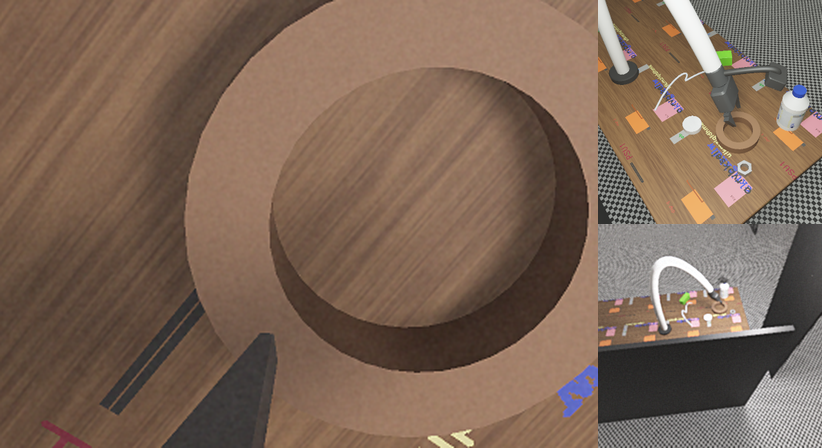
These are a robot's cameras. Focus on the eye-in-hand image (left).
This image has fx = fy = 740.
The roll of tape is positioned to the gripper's right.
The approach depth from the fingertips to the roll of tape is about 0.04 m.
